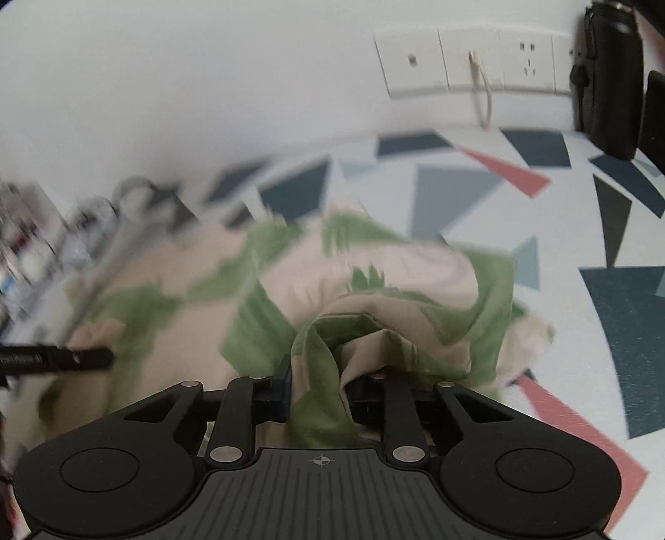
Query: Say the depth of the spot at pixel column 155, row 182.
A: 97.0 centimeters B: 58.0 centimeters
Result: B
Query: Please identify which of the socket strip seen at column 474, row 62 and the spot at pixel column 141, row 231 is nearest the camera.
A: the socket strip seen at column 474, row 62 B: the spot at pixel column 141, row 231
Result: A
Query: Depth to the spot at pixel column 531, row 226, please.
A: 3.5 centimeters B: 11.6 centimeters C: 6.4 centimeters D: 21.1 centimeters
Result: D
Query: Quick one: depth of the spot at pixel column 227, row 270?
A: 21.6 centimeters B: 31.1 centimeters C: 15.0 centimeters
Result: B
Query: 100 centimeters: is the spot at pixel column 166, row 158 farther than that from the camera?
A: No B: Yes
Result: A
